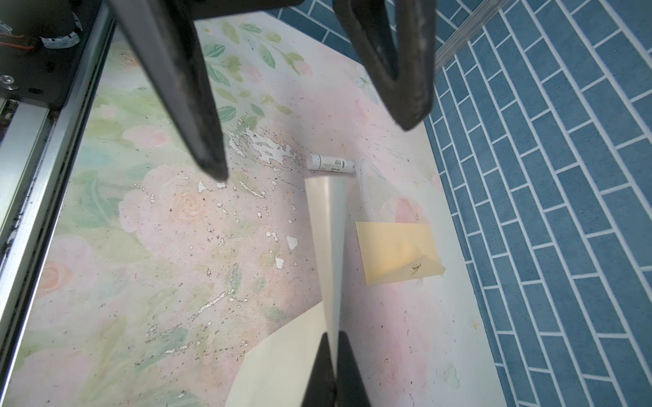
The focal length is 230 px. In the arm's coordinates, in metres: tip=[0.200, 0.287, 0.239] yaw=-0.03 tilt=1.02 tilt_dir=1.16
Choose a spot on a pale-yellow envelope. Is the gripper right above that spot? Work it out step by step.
Pale-yellow envelope: at (397, 246)
Spot straight below the gripper: (227, 335)
Offset right in the picture ~ 0.298 m
Offset up in the picture ~ 0.148 m
Picture right, in the arm's axes = (cos(yaw), sin(yaw)) = (cos(-0.03), sin(-0.03)) = (1.000, -0.030)
Picture up, in the arm's axes = (-sin(yaw), cos(yaw)) = (0.030, 1.000)
Move = offset right * picture right + offset up * picture up = 0.298 * (1.000, -0.030) + 0.148 * (0.030, 1.000) = (0.302, 0.139) m
Target = tip + move = (0.200, 0.287) + (0.302, 0.139) = (0.502, 0.426) m
Distance to move = sqrt(0.302**2 + 0.139**2) = 0.332 m
Lined up (within 0.02 m)? 0.332 >= 0.02, so no
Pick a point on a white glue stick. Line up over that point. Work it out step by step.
White glue stick: at (320, 163)
Spot straight below the gripper: (227, 335)
Offset right in the picture ~ 0.104 m
Offset up in the picture ~ 0.255 m
Picture right, in the arm's axes = (cos(yaw), sin(yaw)) = (cos(-0.03), sin(-0.03)) = (1.000, -0.030)
Picture up, in the arm's axes = (-sin(yaw), cos(yaw)) = (0.030, 1.000)
Move = offset right * picture right + offset up * picture up = 0.104 * (1.000, -0.030) + 0.255 * (0.030, 1.000) = (0.112, 0.252) m
Target = tip + move = (0.200, 0.287) + (0.112, 0.252) = (0.312, 0.539) m
Distance to move = sqrt(0.112**2 + 0.252**2) = 0.276 m
Lined up before moving (within 0.02 m)? 0.276 >= 0.02, so no
